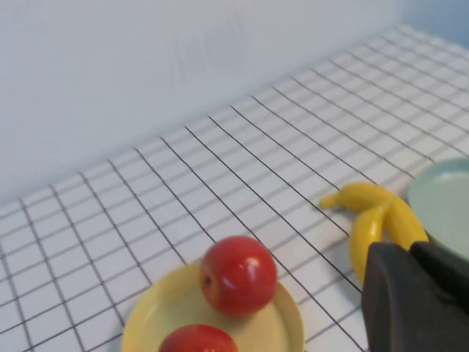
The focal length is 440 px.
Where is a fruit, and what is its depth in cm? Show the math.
Pixel: (238, 269)
Edges: (220, 241), (256, 311)
Span in the image = √((256 - 220)² + (311 - 241)²) = 79 px
True span ≈ 8.0 cm
Distance from the camera = focal length × true span / span in the image = 440 × 8.0 / 79 = 44.6 cm
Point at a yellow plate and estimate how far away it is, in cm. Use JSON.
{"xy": [173, 303], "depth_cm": 50.2}
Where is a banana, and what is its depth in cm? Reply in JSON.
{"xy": [367, 230], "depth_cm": 50.6}
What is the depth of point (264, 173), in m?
0.662
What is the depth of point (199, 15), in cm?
66.6
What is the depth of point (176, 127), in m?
0.757
